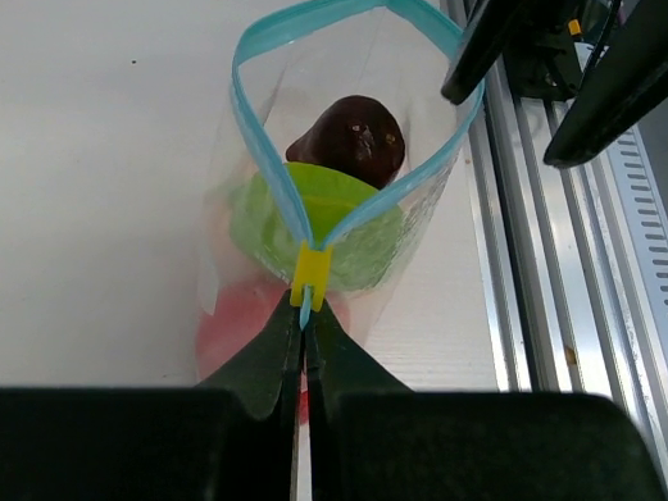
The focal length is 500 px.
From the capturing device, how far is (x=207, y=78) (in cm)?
38.0

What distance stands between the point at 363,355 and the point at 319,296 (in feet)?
0.095

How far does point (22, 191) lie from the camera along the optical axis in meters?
0.317

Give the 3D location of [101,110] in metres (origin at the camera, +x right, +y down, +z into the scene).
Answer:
(-0.168, -0.101, 0.351)

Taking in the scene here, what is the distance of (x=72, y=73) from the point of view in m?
0.358

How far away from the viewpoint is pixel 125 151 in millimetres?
343

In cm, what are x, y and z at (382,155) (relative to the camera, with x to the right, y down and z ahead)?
(2.4, -4.8, 25.3)

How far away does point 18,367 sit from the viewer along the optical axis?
27.9 cm

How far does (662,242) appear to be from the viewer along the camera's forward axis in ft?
1.347

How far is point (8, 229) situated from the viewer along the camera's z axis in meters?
0.306

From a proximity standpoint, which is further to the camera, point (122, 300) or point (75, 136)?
point (75, 136)

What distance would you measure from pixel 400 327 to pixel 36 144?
27.8 centimetres

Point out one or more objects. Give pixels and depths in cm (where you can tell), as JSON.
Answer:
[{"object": "yellow slider", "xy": [310, 274], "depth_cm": 12.2}, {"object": "light-blue zipper", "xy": [255, 39]}]

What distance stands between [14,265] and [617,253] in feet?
1.413

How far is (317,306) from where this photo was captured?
0.125 m

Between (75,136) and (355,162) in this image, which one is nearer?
(355,162)

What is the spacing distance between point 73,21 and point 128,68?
62mm

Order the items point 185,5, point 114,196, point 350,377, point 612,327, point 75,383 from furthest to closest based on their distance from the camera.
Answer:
point 185,5, point 612,327, point 114,196, point 75,383, point 350,377
